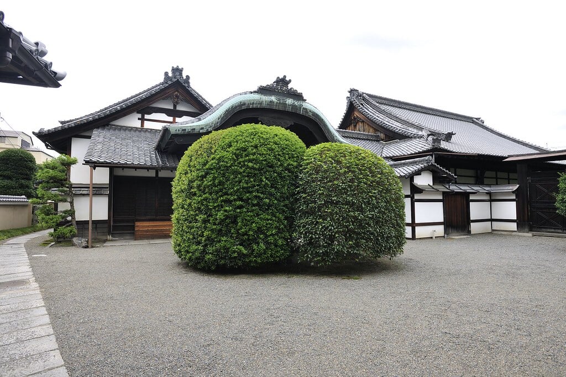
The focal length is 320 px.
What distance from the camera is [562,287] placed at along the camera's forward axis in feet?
16.9

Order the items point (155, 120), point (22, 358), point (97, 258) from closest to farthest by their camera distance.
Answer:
point (22, 358), point (97, 258), point (155, 120)

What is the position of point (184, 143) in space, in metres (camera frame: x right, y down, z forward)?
(-2.83, -1.28, 9.20)

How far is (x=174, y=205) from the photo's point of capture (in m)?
6.84

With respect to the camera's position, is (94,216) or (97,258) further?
(94,216)

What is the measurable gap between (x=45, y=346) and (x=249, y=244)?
3.31 metres

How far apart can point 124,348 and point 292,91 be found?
23.9 feet

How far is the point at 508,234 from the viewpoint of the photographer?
13703 mm

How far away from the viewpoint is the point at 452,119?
77.6ft

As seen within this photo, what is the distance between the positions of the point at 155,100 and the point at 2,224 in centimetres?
917

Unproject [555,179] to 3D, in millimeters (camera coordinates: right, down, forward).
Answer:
(10560, -364, 12406)

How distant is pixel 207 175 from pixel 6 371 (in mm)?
3955

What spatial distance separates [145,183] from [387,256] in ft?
29.1

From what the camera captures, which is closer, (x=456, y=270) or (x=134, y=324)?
(x=134, y=324)

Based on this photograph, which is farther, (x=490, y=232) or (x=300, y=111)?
(x=490, y=232)

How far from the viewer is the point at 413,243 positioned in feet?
36.2

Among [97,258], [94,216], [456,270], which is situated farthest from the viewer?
[94,216]

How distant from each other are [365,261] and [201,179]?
13.4 feet

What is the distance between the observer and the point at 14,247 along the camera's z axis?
1006 centimetres

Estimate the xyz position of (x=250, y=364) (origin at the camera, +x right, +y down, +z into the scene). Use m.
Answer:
(-0.27, 1.46, 2.66)

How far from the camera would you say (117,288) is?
5012 millimetres

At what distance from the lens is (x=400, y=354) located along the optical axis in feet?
9.26

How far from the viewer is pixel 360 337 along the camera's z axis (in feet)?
10.4
